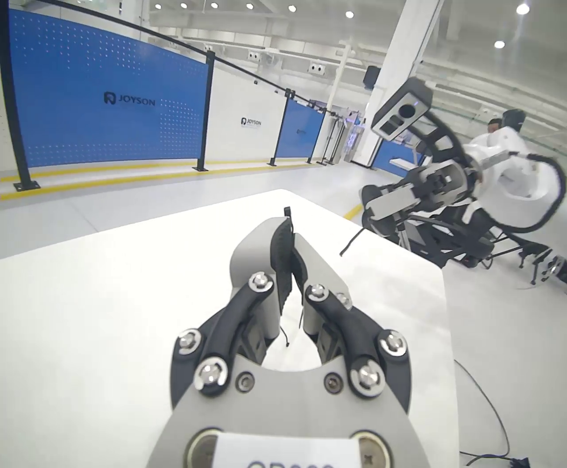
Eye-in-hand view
Question: Work out how far the surface at x=319, y=35 is from the camera's viewpoint. Give it in metres. Just the number.
Answer: 4.37

Question: Work out how far the surface at x=143, y=357 is from the camera's viewpoint. Give it in metres. Just the number.
Answer: 0.22

Question: Work out how far the surface at x=86, y=30 is from the camera's viewpoint. Give it in metres. Just the number.
Answer: 1.16

